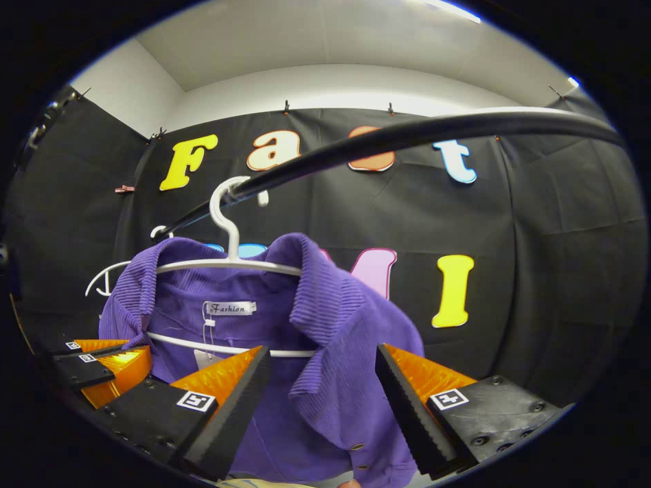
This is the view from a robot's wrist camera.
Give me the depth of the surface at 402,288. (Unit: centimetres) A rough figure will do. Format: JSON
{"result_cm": 70}
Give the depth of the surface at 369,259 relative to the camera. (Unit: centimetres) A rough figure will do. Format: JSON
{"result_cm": 70}
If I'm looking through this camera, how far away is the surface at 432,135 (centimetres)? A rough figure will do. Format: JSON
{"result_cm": 9}
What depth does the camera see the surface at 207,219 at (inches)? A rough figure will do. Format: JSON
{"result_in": 29}
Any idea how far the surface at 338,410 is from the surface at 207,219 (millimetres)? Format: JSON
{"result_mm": 798}
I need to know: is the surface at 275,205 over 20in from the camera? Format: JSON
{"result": true}
